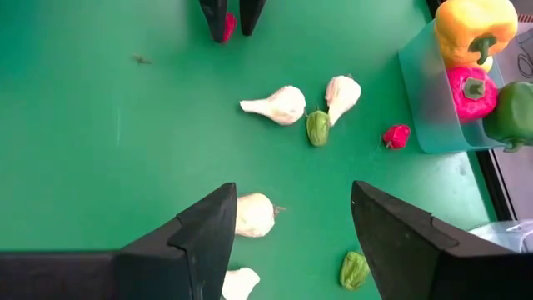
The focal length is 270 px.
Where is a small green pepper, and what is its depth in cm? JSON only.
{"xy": [508, 124], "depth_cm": 33.1}
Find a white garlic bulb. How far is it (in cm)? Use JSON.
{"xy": [241, 279], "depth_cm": 24.2}
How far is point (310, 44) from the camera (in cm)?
36.3
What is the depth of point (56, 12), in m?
0.26
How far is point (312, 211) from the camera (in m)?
0.31
